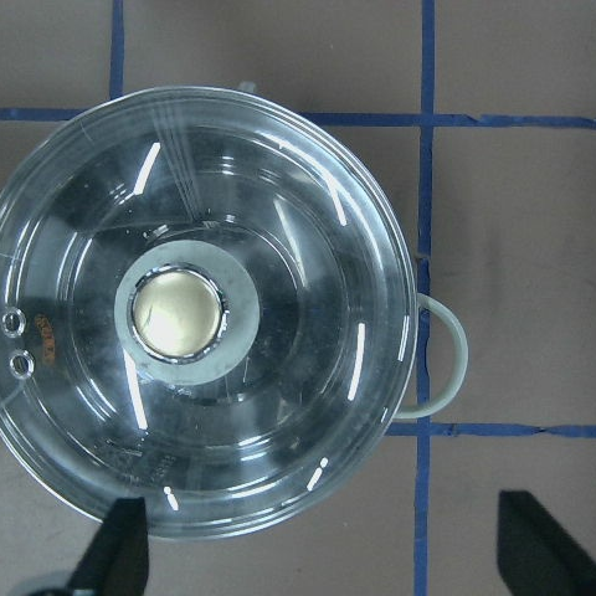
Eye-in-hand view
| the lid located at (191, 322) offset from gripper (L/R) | Left by 4.9cm. |
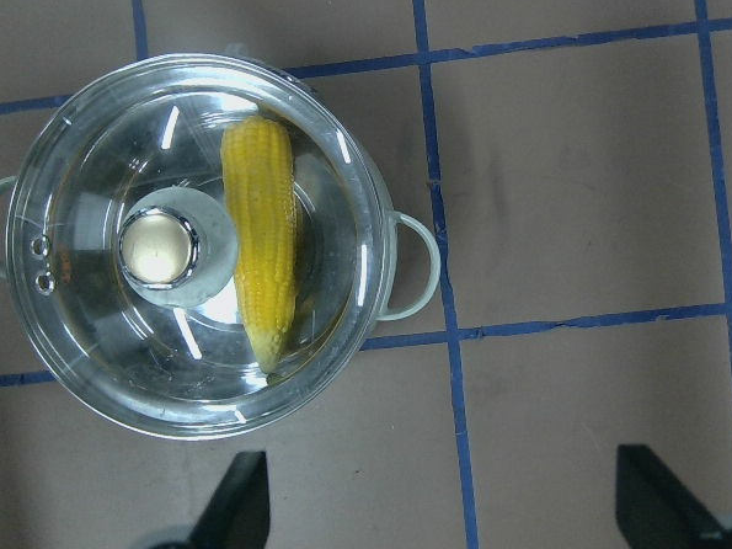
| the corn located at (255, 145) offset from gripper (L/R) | Left by 11.0cm. |
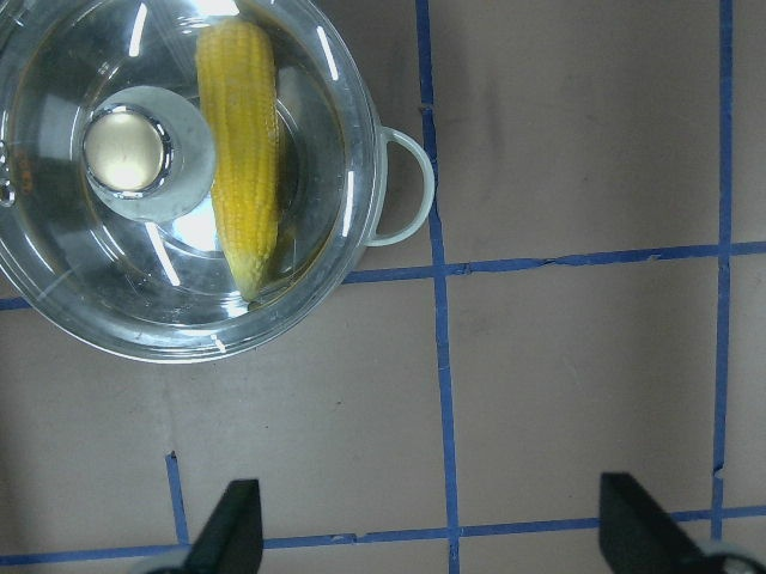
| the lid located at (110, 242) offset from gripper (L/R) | Left by 20.3cm. |
